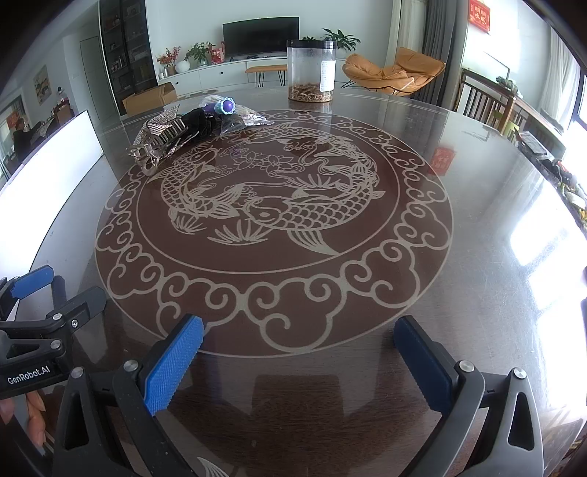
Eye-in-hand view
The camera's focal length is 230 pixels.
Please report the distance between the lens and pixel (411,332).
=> approximately 9.0 centimeters
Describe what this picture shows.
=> A glossy dark table with an ornate round fish-and-scroll design holds some crinkly plastic packaging and a clear canister, with gripper jaws in the foreground and a living area behind.
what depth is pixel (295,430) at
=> approximately 8.2 centimeters
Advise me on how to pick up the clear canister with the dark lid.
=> Grip it firmly around its sides and keep it upright so the contents don't spill.
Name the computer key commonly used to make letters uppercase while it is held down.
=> The Shift key
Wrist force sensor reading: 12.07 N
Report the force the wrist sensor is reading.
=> The wrist sensor is reading 12.07 N.
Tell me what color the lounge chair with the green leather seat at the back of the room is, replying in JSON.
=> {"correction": "The lounge chair is not green.", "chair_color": "tan brown"}
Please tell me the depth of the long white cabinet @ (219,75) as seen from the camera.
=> approximately 197.3 centimeters
